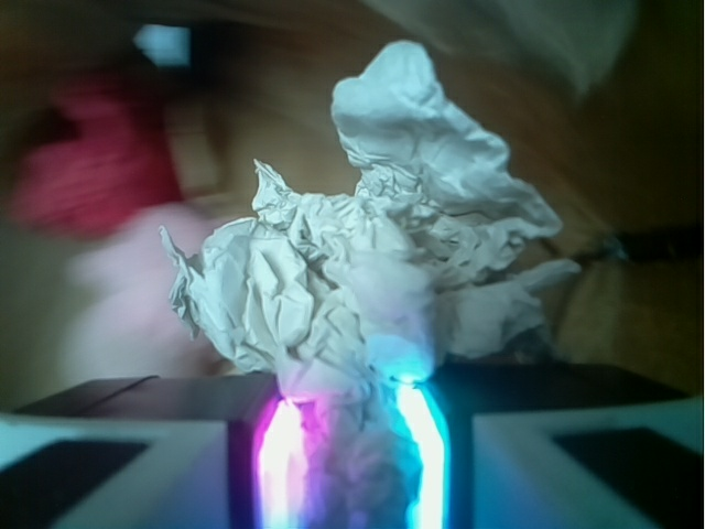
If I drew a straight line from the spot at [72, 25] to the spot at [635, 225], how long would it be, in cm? 15.0 centimetres
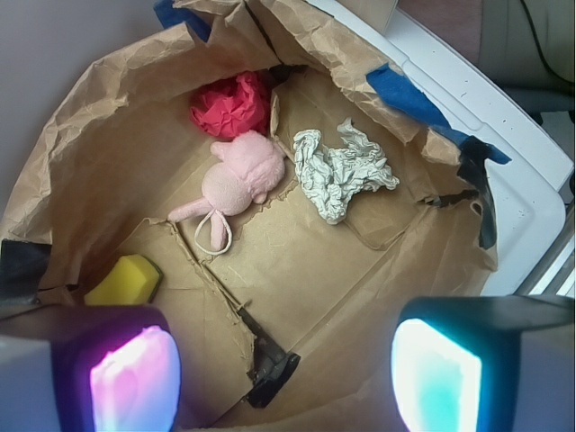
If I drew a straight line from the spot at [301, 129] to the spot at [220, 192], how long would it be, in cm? 8.3 centimetres
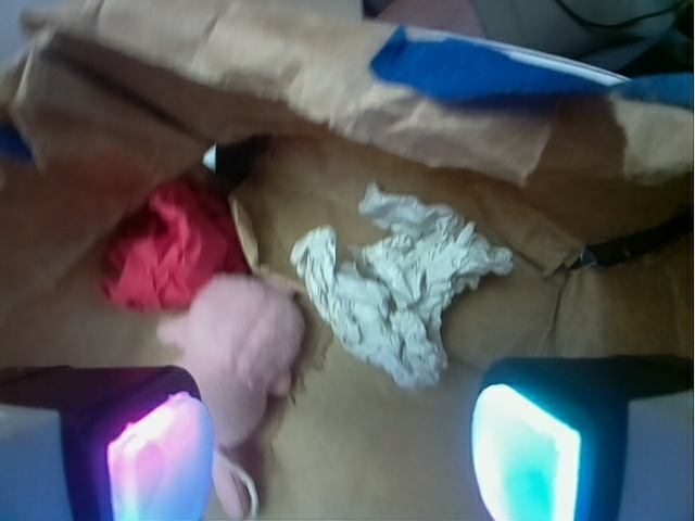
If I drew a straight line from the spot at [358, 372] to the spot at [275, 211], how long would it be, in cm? 8.1 centimetres
